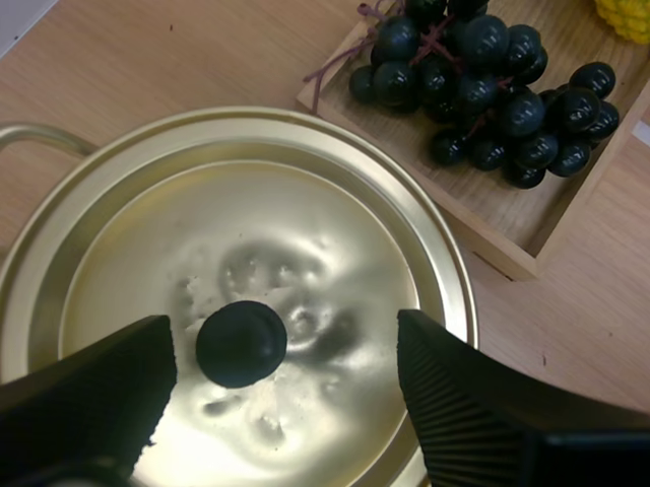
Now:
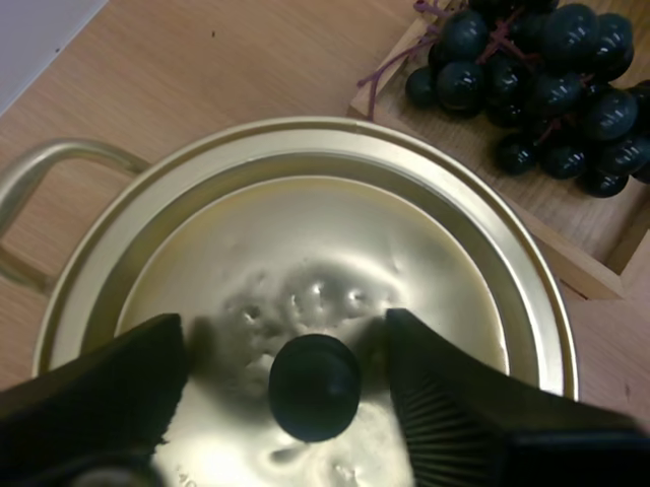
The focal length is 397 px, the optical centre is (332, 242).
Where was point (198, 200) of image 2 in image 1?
[144, 181]
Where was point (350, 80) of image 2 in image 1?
[300, 76]
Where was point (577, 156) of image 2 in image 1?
[498, 151]
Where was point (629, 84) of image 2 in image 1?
[552, 87]
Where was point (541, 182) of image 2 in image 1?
[472, 173]
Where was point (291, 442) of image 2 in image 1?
[223, 396]
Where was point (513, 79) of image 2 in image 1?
[441, 80]
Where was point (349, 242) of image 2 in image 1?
[281, 221]
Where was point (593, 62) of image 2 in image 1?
[509, 66]
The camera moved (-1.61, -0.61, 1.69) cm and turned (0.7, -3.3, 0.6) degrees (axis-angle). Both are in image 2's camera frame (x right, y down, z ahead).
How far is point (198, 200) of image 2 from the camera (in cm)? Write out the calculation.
Match in image 1: (144, 181)
Lens distortion: small
Without the rotation = (144, 181) rotated by (-0.7, 3.3, -0.6) degrees = (171, 189)
Parallax in x = 171 - 198 = -27 px
Pixels from centre = 171 - 332 = -161 px
Depth = (focal length * move right - pixels from centre * move ahead) / parallax = (397 * (-1.61) - (-161) * 1.69) / (-27) = (-639.17 - (-272.09)) / (-27) = -367.08 / (-27) = 13.6 cm
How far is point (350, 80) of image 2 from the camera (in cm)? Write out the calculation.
Match in image 1: (300, 76)
Lens distortion: small
Without the rotation = (300, 76) rotated by (-0.7, 3.3, -0.6) degrees = (321, 82)
Parallax in x = 321 - 350 = -29 px
Pixels from centre = 321 - 332 = -11 px
Depth = (focal length * move right - pixels from centre * move ahead) / parallax = (397 * (-1.61) - (-11) * 1.69) / (-29) = (-639.17 - (-18.59)) / (-29) = -620.58 / (-29) = 21.4 cm
